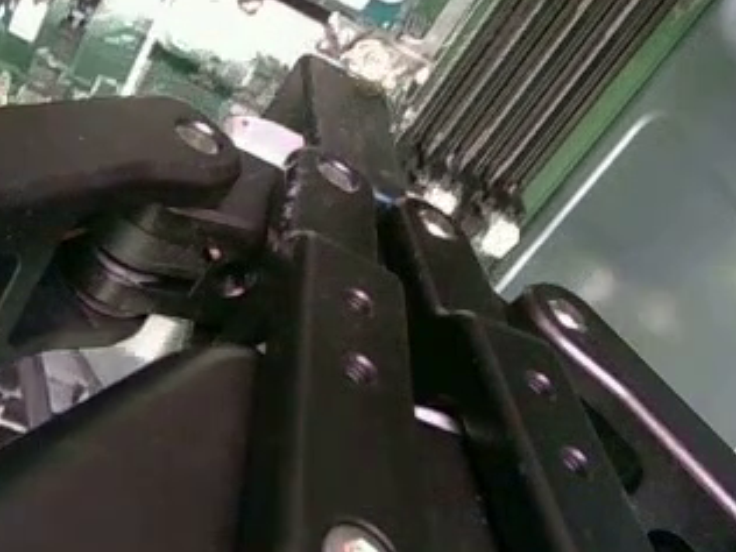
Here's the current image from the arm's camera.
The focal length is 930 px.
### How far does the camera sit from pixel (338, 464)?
74mm.

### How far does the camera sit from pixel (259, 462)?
75mm.

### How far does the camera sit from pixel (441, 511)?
87mm.

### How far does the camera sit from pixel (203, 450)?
77mm.

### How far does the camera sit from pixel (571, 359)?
120mm.

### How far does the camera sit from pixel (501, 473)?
91mm.

